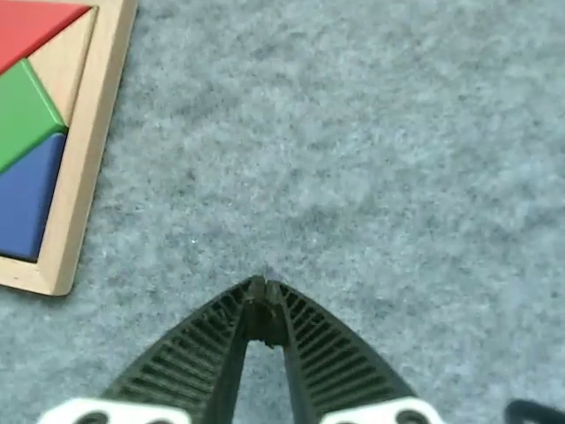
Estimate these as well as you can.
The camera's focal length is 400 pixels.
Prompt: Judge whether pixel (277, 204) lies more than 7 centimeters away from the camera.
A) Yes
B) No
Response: A) Yes

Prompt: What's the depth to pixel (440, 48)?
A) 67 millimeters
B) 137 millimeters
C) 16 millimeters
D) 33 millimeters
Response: B) 137 millimeters

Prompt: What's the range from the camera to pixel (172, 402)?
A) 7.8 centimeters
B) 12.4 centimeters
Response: A) 7.8 centimeters

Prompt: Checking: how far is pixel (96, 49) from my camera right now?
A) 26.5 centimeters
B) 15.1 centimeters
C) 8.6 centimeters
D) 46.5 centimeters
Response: B) 15.1 centimeters

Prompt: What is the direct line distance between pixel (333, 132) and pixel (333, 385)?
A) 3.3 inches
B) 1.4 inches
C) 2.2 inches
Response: A) 3.3 inches

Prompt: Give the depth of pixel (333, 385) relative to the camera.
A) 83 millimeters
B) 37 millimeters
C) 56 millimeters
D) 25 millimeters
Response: A) 83 millimeters

